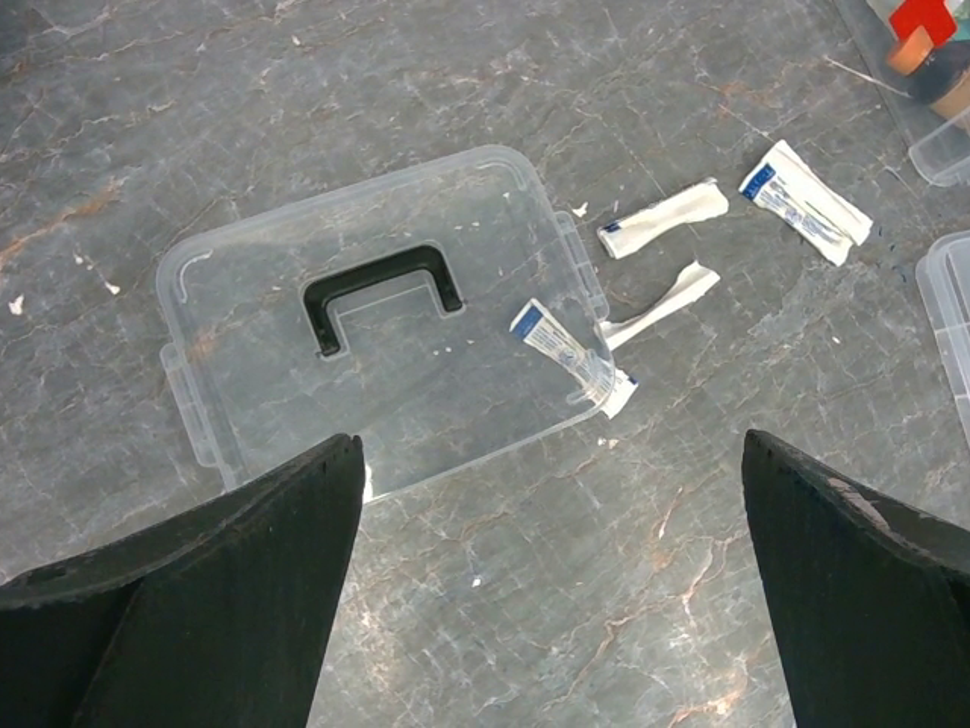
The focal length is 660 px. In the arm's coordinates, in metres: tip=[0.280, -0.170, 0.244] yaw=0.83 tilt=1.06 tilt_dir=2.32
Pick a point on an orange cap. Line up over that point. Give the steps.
Orange cap: at (911, 52)
Going straight down, the gripper lands at: (494, 466)
Gap right in the picture ≈ 0.263 m
Gap up in the picture ≈ 0.264 m
Picture right, in the arm's axes = (cos(yaw), sin(yaw)) = (cos(0.83), sin(0.83)) = (0.675, 0.738)
Picture up, in the arm's axes = (-sin(yaw), cos(yaw)) = (-0.738, 0.675)
Move = gap right × picture right + gap up × picture up = 0.263 × (0.675, 0.738) + 0.264 × (-0.738, 0.675) = (-0.017, 0.372) m
Goal = tip + move = (0.280, -0.170) + (-0.017, 0.372) = (0.263, 0.202) m
Length of the move = √((-0.017)² + 0.372²) = 0.372 m
Lined up to begin with (within 0.02 m)? 0.372 ≥ 0.02, so no
